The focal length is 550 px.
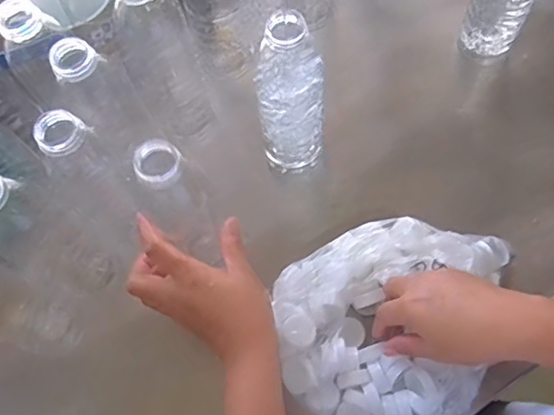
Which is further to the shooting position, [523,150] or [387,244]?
[523,150]

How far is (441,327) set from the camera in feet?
1.34

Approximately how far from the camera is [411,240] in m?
0.51

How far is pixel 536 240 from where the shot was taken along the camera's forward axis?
53.8 cm

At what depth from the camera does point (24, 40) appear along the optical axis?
0.45 metres

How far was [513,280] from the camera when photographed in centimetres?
52.4

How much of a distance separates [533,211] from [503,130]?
10.3 cm

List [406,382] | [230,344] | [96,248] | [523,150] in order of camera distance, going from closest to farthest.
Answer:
[230,344] → [406,382] → [96,248] → [523,150]

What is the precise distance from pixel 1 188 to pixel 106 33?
9.51 inches

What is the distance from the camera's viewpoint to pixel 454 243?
0.50m

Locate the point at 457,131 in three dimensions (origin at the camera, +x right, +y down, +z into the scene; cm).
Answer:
(19.8, -8.3, 59.7)

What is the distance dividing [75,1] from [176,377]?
0.38m

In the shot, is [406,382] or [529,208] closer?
[406,382]

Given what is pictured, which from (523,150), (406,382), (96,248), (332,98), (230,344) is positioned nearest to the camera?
(230,344)

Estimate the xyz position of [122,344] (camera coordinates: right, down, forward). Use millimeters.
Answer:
(-159, 141, 569)

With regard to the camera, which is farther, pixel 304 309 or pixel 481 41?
pixel 481 41

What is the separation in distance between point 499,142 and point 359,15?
28.1 cm

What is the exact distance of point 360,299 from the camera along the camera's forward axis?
1.711 feet

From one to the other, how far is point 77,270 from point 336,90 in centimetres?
39.7

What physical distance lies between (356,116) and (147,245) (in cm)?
33.9

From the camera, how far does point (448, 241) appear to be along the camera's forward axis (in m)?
0.50

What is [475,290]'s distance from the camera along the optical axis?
414 mm

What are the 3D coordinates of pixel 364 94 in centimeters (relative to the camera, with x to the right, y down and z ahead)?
(11.1, -14.3, 70.1)
